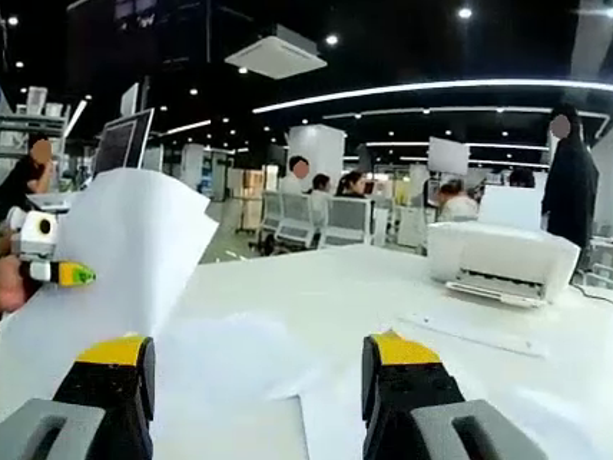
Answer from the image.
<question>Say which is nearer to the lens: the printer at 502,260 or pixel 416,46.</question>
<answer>The printer at 502,260</answer>
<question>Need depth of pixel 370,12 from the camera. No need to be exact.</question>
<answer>248 cm</answer>
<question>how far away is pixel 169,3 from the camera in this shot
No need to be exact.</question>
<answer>56 cm</answer>
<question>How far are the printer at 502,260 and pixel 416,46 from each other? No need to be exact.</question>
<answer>339 cm</answer>
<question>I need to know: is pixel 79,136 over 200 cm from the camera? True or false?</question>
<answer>True</answer>
